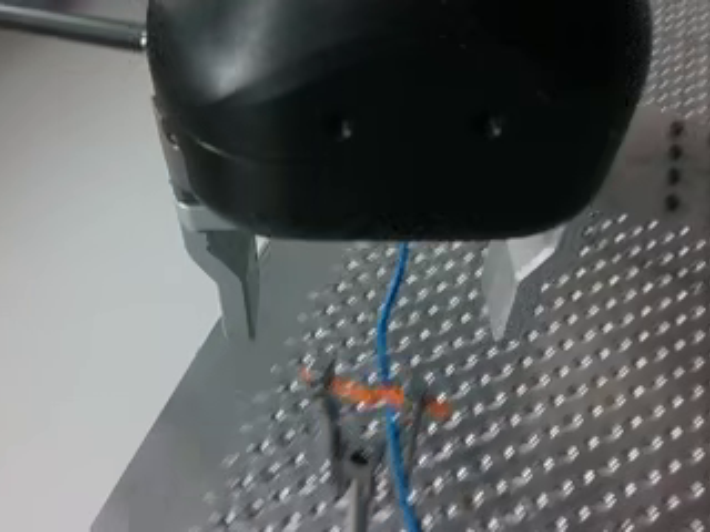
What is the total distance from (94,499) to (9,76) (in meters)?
0.47

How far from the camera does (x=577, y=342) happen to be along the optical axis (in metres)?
0.40

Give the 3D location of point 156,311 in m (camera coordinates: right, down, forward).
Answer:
(-0.126, 0.029, 0.421)

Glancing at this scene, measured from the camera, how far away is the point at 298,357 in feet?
1.26

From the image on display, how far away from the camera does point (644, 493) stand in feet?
1.10

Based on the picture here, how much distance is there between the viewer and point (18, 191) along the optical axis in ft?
1.64

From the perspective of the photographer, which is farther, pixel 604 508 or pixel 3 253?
pixel 3 253

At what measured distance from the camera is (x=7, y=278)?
1.435 feet

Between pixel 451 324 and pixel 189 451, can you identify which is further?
pixel 451 324

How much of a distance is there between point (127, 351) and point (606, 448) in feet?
0.90

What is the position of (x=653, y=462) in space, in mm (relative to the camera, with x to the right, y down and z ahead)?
(151, 100, 348)

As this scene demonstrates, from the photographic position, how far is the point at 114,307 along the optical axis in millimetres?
423

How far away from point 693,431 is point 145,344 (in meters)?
0.31

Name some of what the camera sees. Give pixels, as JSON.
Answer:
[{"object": "orange-banded clip", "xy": [378, 397]}]

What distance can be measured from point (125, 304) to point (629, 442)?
30.4 centimetres

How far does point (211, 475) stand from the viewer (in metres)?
0.34

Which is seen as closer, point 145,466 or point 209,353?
point 145,466

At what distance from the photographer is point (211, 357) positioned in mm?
389
